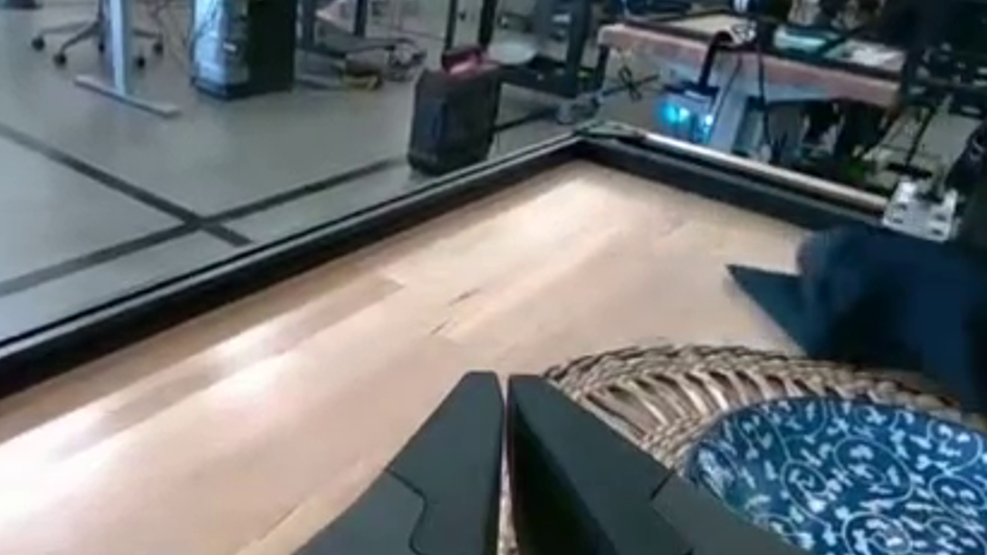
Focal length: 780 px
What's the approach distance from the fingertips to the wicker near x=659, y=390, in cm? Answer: 27.7 cm
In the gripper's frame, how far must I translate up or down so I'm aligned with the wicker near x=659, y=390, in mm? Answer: down 146 mm
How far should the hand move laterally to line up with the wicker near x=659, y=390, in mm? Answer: right 113 mm
